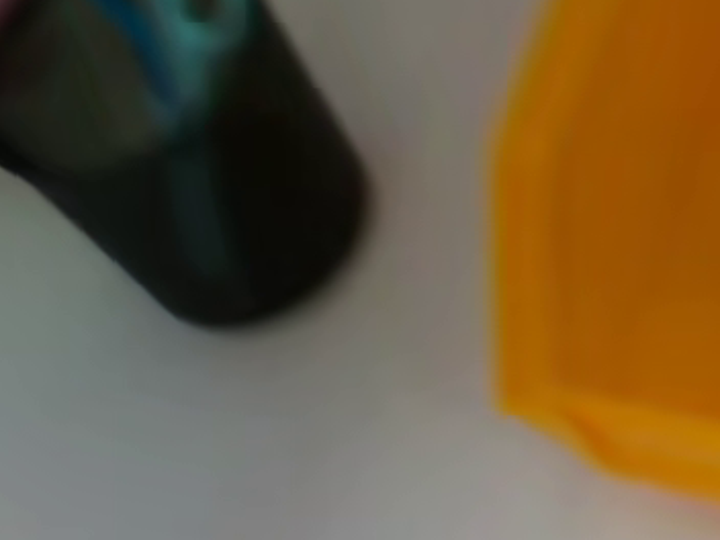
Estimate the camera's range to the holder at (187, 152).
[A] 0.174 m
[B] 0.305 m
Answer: B
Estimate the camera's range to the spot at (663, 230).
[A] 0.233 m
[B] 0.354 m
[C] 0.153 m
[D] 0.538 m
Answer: B
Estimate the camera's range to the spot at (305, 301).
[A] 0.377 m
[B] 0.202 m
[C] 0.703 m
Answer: A
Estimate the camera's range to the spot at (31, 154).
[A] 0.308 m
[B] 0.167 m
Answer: A
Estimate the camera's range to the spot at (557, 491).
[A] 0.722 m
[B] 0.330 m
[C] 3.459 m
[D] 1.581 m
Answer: B
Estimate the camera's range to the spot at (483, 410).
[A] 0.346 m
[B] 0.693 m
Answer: A
